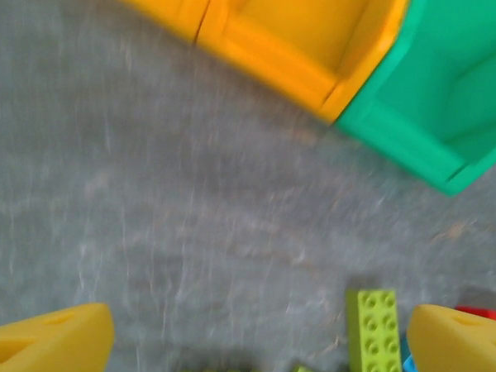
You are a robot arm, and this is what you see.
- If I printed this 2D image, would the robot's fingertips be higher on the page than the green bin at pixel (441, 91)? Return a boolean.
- false
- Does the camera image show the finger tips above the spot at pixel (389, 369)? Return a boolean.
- true
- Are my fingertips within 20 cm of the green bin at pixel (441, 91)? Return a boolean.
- false
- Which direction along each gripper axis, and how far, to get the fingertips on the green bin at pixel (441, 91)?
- right by 18.3 cm / up by 2.8 cm / forward by 27.4 cm
